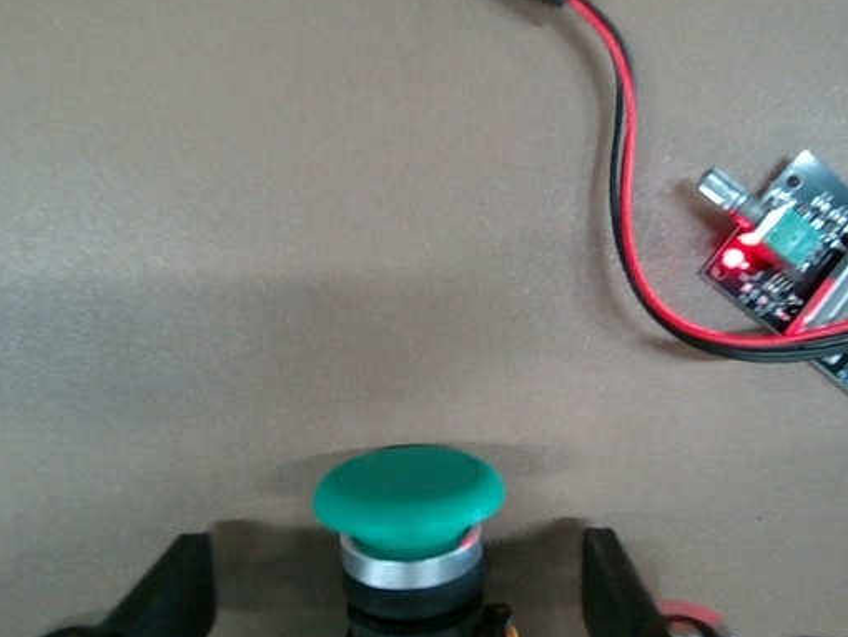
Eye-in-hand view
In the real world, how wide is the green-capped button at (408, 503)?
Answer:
3.7 cm or so.
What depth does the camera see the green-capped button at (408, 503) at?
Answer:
Maybe 12.3 cm.
